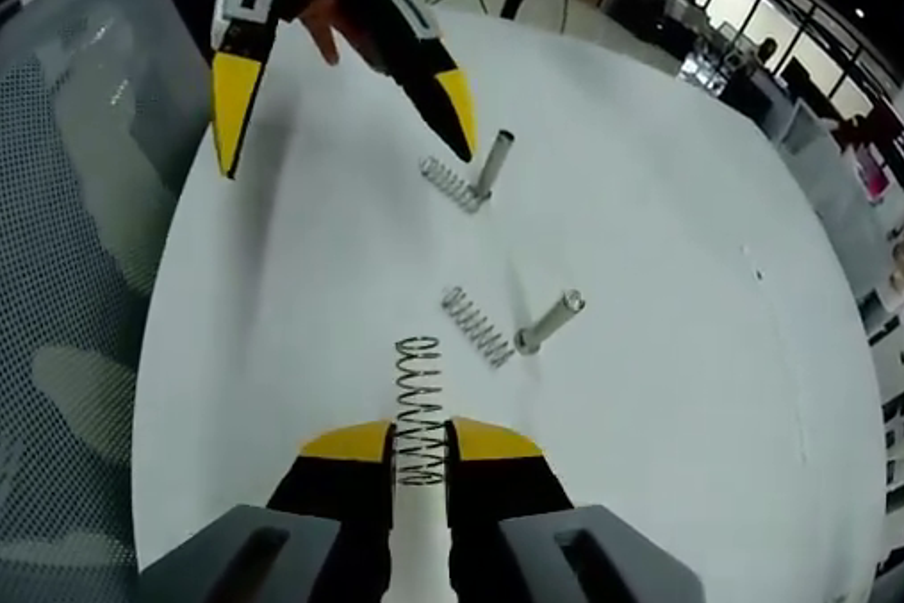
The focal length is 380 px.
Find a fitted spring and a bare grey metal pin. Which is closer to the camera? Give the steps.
Fitted spring: at (434, 170), depth ≈ 27.6 cm
Bare grey metal pin: at (528, 339), depth ≈ 20.7 cm
Depths: 20.7 < 27.6
Closer: bare grey metal pin
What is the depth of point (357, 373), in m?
0.191
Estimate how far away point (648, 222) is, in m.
0.305
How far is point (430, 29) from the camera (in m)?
0.172
